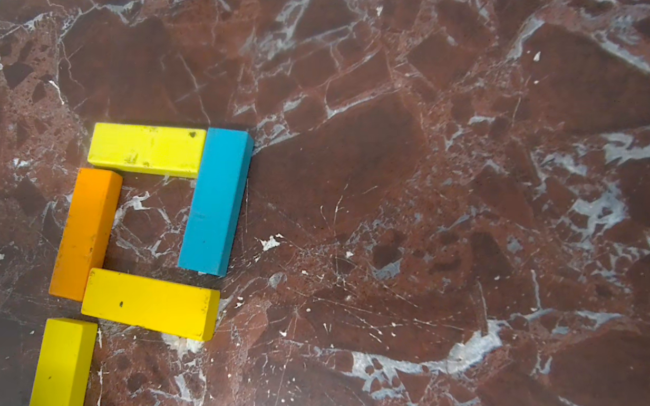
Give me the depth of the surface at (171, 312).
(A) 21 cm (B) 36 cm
A
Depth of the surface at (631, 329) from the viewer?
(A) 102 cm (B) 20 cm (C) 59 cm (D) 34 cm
B
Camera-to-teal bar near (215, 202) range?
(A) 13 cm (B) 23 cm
B
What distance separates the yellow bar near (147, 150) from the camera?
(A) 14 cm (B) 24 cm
B
